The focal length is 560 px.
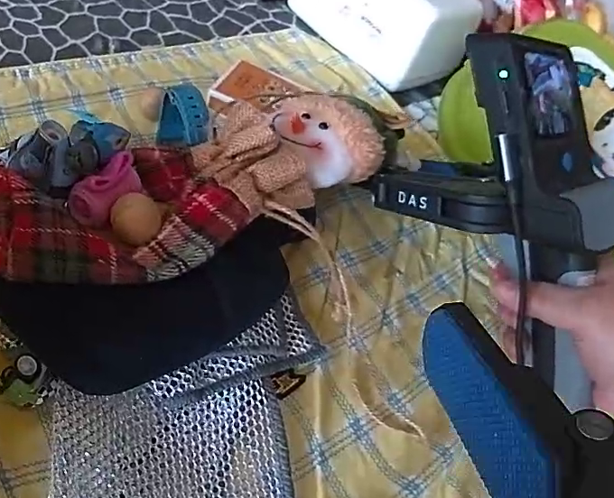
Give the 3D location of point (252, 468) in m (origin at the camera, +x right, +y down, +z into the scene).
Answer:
(-0.022, 0.104, 0.249)

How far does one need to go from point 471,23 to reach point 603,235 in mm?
313

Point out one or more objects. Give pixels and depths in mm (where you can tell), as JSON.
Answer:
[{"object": "doll", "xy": [321, 145], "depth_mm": 314}, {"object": "grey mesh bag", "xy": [168, 461]}, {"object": "dark cap", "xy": [132, 308], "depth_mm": 231}]

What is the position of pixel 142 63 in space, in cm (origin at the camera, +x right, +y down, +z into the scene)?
(-12.9, -14.6, 41.1)

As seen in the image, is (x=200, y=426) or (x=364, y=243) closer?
(x=200, y=426)

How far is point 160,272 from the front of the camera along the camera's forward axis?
0.790ft

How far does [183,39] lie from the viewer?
0.453 meters

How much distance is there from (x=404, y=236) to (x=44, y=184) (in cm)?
24.4

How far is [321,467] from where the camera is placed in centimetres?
26.7

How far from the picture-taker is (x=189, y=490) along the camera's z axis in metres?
0.233

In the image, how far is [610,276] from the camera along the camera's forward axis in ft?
0.914

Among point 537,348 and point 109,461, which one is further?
point 537,348

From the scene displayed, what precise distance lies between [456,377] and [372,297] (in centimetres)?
23.9

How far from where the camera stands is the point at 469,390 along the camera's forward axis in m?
0.102

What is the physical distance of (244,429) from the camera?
0.258 m

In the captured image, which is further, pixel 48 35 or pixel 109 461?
pixel 48 35

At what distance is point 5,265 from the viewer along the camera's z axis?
213 millimetres

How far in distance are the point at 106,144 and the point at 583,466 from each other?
0.773 ft
